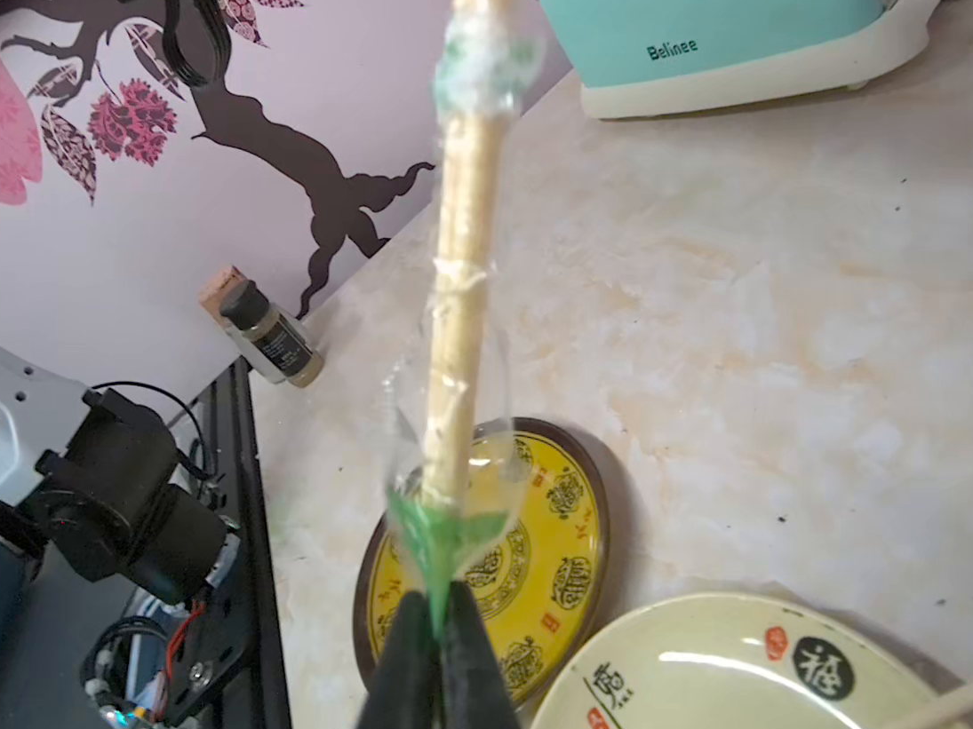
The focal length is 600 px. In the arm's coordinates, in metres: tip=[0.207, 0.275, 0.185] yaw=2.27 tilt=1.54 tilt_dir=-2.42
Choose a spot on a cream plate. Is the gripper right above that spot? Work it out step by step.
Cream plate: pixel (713, 688)
Going straight down, the gripper lands: below the image
Gap right in the image ≈ 0.009 m
Gap up in the image ≈ 0.063 m
Image right, in the arm's axes = (cos(yaw), sin(yaw)) = (cos(2.27), sin(2.27)) = (-0.644, 0.765)
Image up, in the arm's axes = (-sin(yaw), cos(yaw)) = (-0.765, -0.644)
Move = gap right · image right + gap up · image up = 0.009 · (-0.644, 0.765) + 0.063 · (-0.765, -0.644) = (-0.054, -0.034) m
New position = tip + move = (0.207, 0.275) + (-0.054, -0.034) = (0.153, 0.241) m
Distance to move = √((-0.054)² + (-0.034)²) = 0.064 m
Lined up (within 0.02 m)? 0.064 ≥ 0.02, so no
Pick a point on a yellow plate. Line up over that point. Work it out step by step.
Yellow plate: pixel (536, 577)
Going straight down, the gripper lands: below the image
Gap right in the image ≈ -0.052 m
Gap up in the image ≈ 0.130 m
Image right, in the arm's axes = (cos(yaw), sin(yaw)) = (cos(2.27), sin(2.27)) = (-0.644, 0.765)
Image up, in the arm's axes = (-sin(yaw), cos(yaw)) = (-0.765, -0.644)
Move = gap right · image right + gap up · image up = -0.052 · (-0.644, 0.765) + 0.130 · (-0.765, -0.644) = (-0.066, -0.123) m
New position = tip + move = (0.207, 0.275) + (-0.066, -0.123) = (0.141, 0.152) m
Distance to move = √((-0.066)² + (-0.123)²) = 0.140 m
Lined up before the move (within 0.02 m)? 0.140 ≥ 0.02, so no
